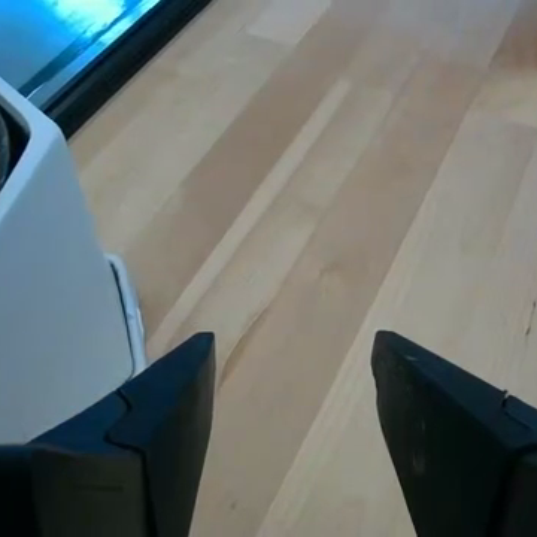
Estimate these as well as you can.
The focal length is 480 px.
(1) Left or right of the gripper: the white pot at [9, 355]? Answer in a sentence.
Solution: For alignment with the white pot at [9, 355], the direction of travel is left.
